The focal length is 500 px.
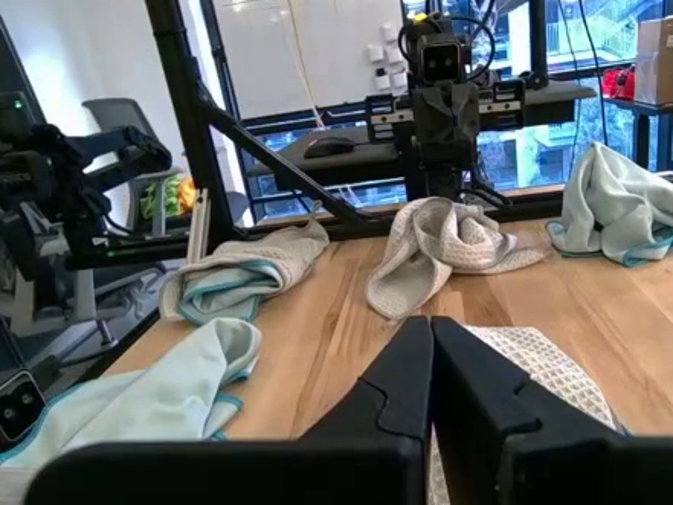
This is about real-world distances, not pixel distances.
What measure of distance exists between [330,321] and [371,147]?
0.72 m

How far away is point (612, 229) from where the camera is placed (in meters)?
0.54

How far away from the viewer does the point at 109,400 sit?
401 mm

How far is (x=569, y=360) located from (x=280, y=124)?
3.42 meters

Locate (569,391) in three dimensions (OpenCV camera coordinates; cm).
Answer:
(14.8, 8.8, 30.0)

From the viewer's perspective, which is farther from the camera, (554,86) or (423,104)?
(554,86)

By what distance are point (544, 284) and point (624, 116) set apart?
2.73m

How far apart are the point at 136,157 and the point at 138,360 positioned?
0.68 m

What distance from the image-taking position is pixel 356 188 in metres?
1.19

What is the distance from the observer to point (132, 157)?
1.08m

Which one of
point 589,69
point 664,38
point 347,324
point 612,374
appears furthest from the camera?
point 589,69

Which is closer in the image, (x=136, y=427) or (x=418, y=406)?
(x=418, y=406)

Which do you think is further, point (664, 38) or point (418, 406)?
point (664, 38)

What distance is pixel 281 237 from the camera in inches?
29.89

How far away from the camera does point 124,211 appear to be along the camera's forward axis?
2.51 metres

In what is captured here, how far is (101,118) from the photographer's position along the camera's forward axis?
2487mm

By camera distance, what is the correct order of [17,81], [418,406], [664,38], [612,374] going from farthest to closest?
1. [17,81]
2. [664,38]
3. [612,374]
4. [418,406]

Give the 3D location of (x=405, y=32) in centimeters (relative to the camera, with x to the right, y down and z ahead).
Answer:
(8.7, -27.6, 61.5)

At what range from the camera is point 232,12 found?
334.3 centimetres

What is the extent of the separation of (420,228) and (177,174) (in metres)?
2.12

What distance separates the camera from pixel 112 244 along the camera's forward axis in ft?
2.96

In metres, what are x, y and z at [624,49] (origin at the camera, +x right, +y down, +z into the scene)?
(1.893, -1.336, 3.051)

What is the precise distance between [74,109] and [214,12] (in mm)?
1077
